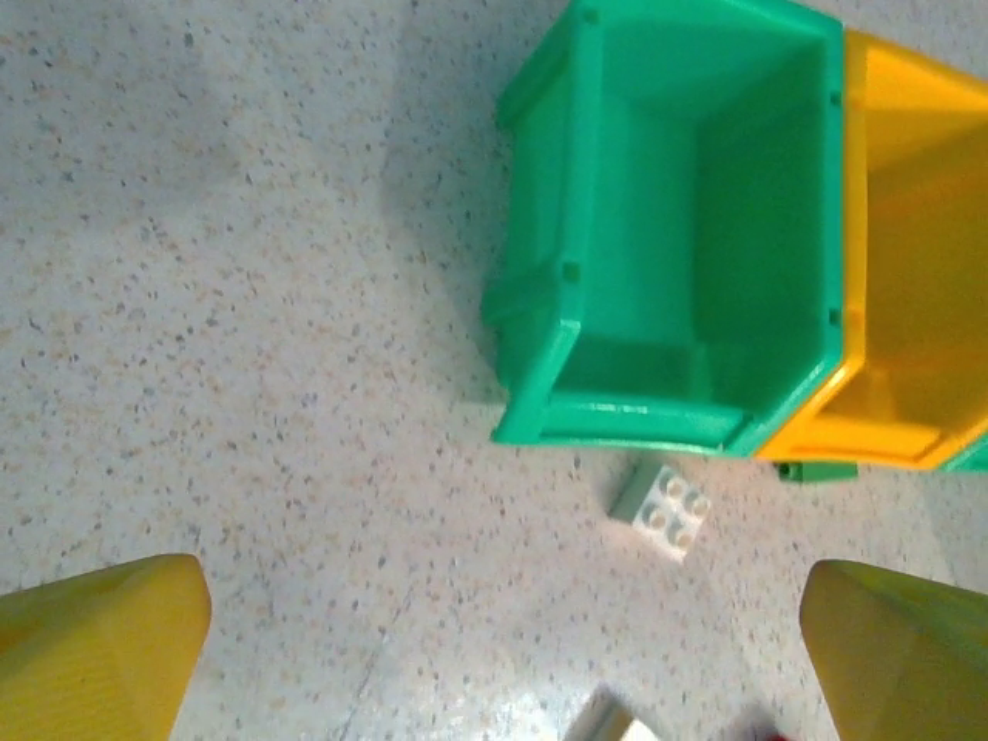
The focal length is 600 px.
In the camera image, is the green container at (664, 304) up or down from the cream-white studded plastic brick at (659, 502)?
up

Would the cream-white studded plastic brick at (659, 502) be narrow enough to fit between fingers spread 4.9 cm apart?
yes

